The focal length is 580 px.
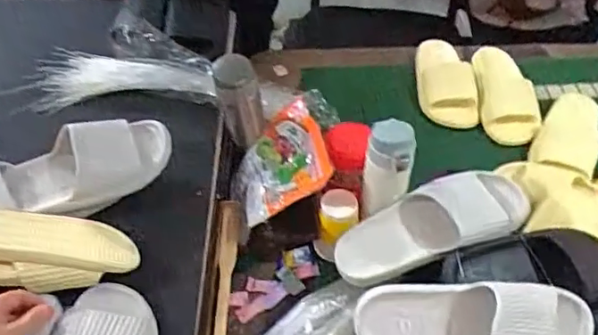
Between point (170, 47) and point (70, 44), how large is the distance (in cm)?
26.5

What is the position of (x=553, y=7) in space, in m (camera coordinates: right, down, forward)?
(0.755, -0.475, 1.723)

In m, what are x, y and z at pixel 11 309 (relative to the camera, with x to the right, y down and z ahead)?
(-0.315, 0.156, 0.636)

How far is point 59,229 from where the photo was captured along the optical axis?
735 mm

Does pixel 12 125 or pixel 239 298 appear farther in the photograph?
pixel 12 125

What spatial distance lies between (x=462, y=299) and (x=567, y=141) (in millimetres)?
443

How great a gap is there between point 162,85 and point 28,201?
0.960 ft

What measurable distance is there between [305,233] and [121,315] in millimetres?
291

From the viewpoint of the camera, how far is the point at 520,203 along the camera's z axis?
2.591 feet

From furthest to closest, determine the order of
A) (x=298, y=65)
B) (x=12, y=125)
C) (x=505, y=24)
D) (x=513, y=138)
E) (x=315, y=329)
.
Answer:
1. (x=505, y=24)
2. (x=298, y=65)
3. (x=513, y=138)
4. (x=12, y=125)
5. (x=315, y=329)

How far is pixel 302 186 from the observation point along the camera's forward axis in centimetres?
82.1

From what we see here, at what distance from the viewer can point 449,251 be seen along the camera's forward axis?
2.500 ft

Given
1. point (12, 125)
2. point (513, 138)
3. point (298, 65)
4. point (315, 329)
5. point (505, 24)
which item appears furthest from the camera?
point (505, 24)

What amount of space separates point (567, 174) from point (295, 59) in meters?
0.604

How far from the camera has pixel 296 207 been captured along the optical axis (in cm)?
83.7

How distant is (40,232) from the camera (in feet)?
2.357

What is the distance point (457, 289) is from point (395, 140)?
0.200m

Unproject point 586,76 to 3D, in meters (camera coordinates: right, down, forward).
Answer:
(0.600, -0.191, 1.212)

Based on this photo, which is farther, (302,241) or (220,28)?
(220,28)

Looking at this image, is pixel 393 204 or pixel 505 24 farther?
pixel 505 24

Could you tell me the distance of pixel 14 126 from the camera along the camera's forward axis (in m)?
0.933

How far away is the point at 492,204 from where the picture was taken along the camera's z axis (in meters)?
0.778

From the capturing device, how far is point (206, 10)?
1.153 metres
